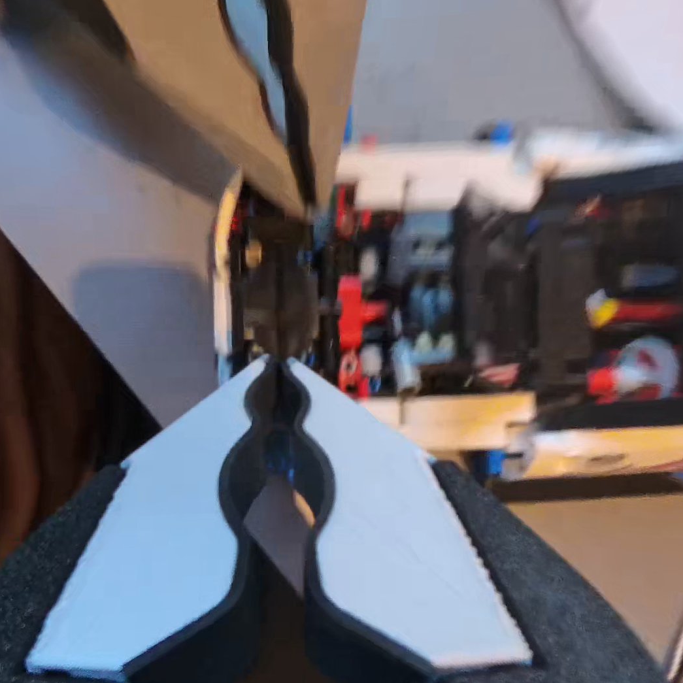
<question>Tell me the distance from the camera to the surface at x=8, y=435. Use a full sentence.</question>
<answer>From the viewpoint of this photo, the surface at x=8, y=435 is 19.7 cm away.</answer>
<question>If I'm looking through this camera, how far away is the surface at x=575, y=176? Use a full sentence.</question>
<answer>From where the picture was taken, the surface at x=575, y=176 is about 17.3 cm away.</answer>
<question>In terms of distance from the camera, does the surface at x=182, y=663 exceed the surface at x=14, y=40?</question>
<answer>no</answer>
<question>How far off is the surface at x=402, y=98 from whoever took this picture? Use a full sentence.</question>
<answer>The surface at x=402, y=98 has a depth from the camera of 22.2 cm.</answer>
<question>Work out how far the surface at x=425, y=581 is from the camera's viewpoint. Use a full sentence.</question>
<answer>The depth at the surface at x=425, y=581 is 7.2 cm.</answer>
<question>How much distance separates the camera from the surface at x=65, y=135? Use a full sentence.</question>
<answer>Along the camera's viewing axis, the surface at x=65, y=135 is 19.6 cm out.</answer>
